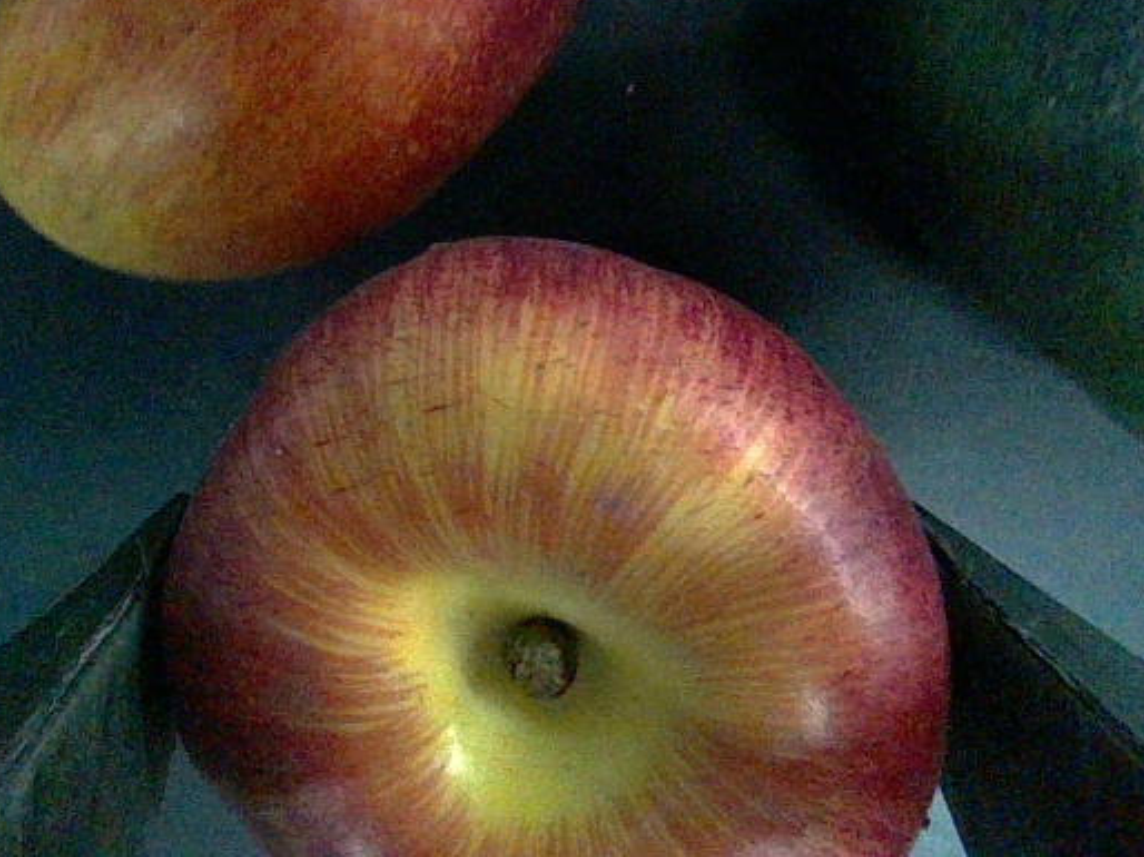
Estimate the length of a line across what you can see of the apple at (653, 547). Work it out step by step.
True size ≈ 6.6 cm
Opposite edges: (174, 547), (926, 547)
Size in pixels = 926 - 174 = 752 px
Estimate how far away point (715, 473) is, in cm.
6.8
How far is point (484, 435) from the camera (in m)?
0.070
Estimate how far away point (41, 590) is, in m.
0.148
